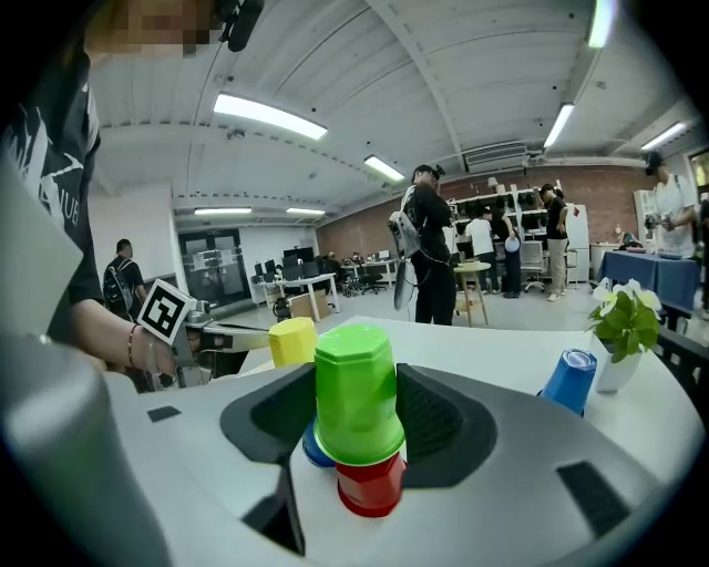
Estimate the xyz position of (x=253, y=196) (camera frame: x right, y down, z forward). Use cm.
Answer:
(-239.3, -204.3, 332.6)

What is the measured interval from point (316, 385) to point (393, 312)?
2.693 m

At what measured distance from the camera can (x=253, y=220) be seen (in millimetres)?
4597

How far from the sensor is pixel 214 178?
2.159 meters

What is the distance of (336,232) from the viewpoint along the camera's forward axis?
5.815 metres

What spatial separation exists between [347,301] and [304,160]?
2984 millimetres

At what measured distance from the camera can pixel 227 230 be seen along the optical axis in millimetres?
4417

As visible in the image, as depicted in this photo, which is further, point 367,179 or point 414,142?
point 367,179

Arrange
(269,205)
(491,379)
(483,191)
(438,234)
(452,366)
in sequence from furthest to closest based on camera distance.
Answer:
(269,205) → (483,191) → (438,234) → (452,366) → (491,379)

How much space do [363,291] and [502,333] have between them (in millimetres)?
4121

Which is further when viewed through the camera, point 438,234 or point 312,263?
point 312,263

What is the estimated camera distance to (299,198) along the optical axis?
4.139 m

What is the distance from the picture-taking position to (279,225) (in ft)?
17.859

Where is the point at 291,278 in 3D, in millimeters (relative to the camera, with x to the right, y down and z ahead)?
(-1147, -91, 2932)

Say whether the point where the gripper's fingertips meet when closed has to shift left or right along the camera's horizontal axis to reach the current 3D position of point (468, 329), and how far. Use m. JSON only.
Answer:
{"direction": "right", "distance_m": 0.284}

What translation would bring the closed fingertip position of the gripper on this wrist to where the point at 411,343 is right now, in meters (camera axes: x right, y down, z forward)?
(0.138, 0.087, 0.261)

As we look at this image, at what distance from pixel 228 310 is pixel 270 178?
3957 millimetres

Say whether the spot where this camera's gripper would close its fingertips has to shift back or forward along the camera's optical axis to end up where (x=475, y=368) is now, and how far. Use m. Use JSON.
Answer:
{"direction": "forward", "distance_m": 0.127}

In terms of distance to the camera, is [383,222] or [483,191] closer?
[483,191]

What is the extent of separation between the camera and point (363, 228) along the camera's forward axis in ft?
17.089

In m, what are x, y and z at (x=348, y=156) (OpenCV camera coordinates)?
(-0.125, -2.330, 2.651)

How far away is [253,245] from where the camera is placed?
4990 mm

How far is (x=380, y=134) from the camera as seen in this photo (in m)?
2.111

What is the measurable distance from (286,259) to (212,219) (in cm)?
279.8

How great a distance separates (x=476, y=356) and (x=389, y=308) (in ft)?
8.877

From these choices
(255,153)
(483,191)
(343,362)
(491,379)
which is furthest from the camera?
(483,191)

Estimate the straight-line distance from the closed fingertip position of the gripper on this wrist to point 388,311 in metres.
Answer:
2.750
